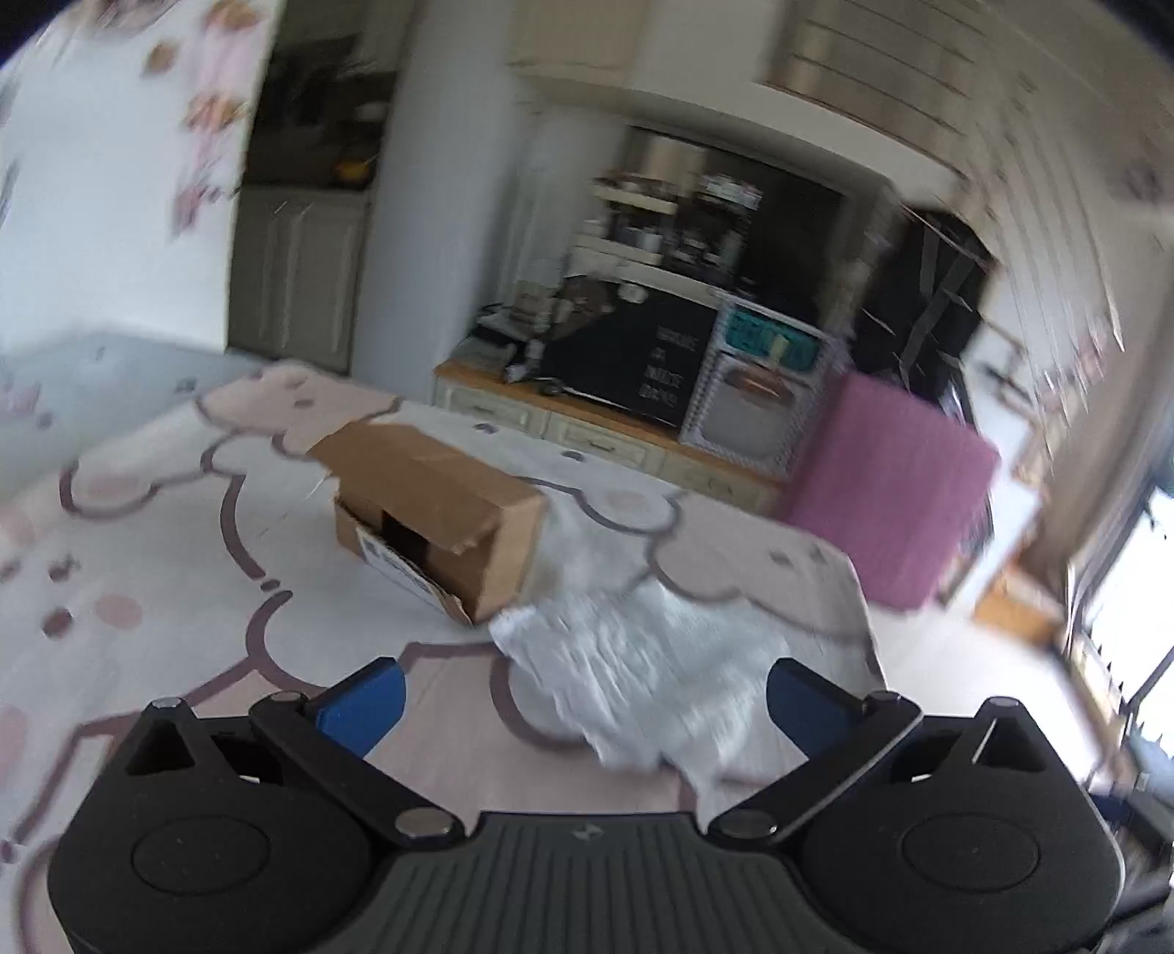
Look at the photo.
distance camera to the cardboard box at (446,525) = 290 millimeters
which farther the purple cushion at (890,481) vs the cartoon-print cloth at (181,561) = the purple cushion
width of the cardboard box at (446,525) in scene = 96 millimeters
